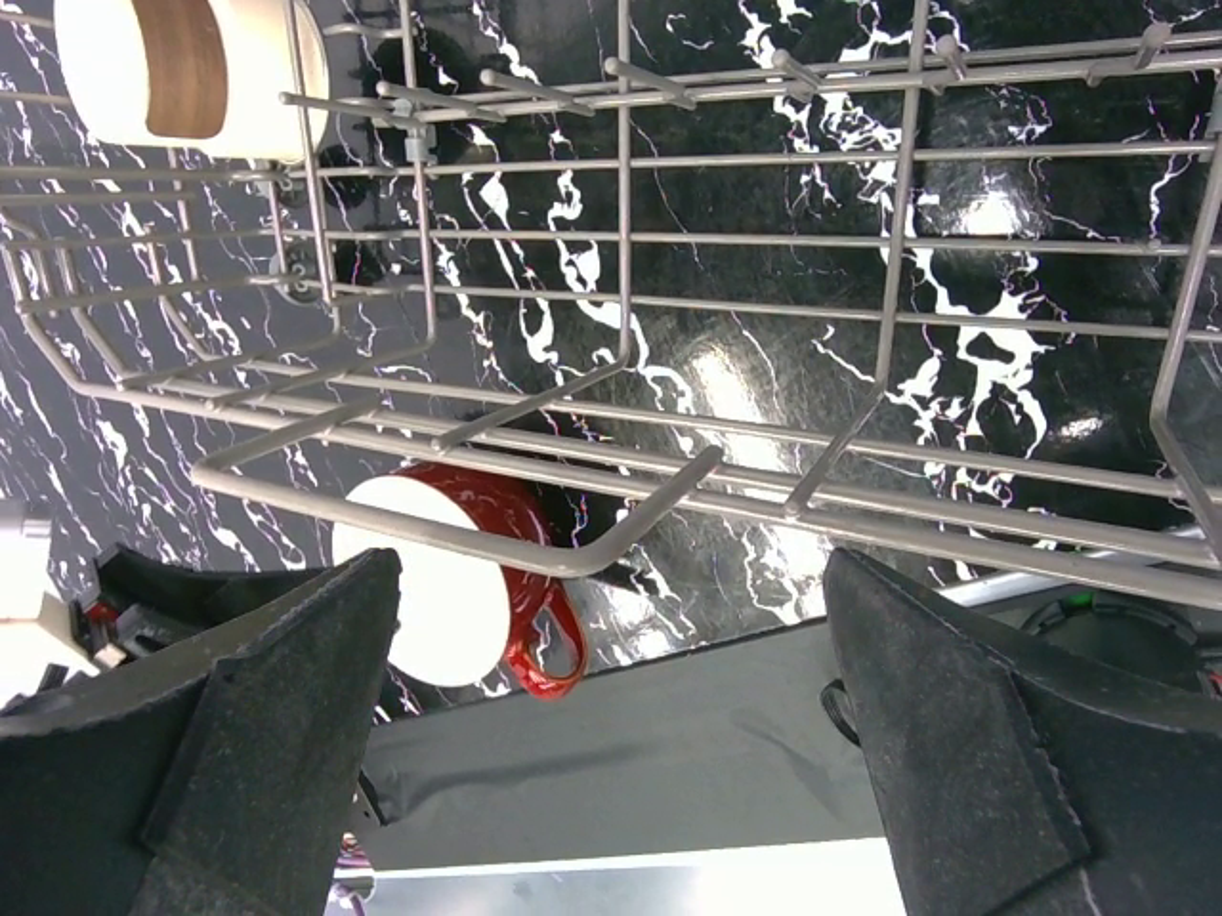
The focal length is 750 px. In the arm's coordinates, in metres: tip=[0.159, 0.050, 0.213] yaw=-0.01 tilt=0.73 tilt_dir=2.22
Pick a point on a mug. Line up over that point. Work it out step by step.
Mug: pixel (468, 609)
Going straight down, the gripper lands at: (658, 525)
Error right in the image ~ -0.147 m
Error up in the image ~ -0.108 m
Image right, in the arm's axes = (cos(yaw), sin(yaw)) = (cos(-0.01), sin(-0.01)) = (1.000, -0.010)
Image up, in the arm's axes = (-sin(yaw), cos(yaw)) = (0.010, 1.000)
Move = error right * image right + error up * image up = -0.147 * (1.000, -0.010) + (-0.108) * (0.010, 1.000) = (-0.148, -0.107) m
Target = tip + move = (0.159, 0.050) + (-0.148, -0.107) = (0.011, -0.057) m
Distance to move = sqrt((-0.148)**2 + (-0.107)**2) = 0.183 m
Lined up before moving (within 0.02 m)? 0.183 >= 0.02, so no
